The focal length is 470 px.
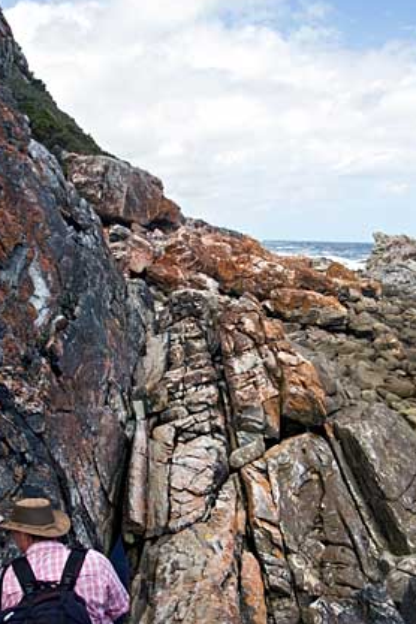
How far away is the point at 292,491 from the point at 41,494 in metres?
8.67

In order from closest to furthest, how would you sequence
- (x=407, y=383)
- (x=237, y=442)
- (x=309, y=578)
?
1. (x=309, y=578)
2. (x=237, y=442)
3. (x=407, y=383)

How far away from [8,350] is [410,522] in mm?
10089

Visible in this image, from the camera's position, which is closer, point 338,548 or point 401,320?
point 338,548

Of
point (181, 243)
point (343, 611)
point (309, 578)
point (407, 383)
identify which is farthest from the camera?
point (181, 243)

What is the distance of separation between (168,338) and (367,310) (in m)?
26.1

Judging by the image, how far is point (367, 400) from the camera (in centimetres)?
1617

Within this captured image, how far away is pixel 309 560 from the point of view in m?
10.3

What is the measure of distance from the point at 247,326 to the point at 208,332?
1.32m

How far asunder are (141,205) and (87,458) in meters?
25.2

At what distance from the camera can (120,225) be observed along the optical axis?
30675 millimetres

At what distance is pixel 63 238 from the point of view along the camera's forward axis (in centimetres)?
1072

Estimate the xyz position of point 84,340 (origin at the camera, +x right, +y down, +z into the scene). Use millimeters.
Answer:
(-2669, 692, 10474)

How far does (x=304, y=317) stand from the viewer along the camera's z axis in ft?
100.0

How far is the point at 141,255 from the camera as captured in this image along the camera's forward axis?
77.6ft

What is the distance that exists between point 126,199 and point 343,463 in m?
23.1

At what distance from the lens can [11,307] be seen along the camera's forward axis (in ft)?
27.7

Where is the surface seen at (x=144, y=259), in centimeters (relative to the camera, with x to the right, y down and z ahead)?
(-295, -226, 2335)

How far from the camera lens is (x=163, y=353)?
48.5 ft

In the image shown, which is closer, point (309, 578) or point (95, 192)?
point (309, 578)

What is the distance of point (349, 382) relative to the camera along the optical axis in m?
20.5

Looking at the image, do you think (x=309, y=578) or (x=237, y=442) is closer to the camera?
(x=309, y=578)

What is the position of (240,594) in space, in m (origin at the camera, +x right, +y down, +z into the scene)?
(0.68, 6.07, 9.17)
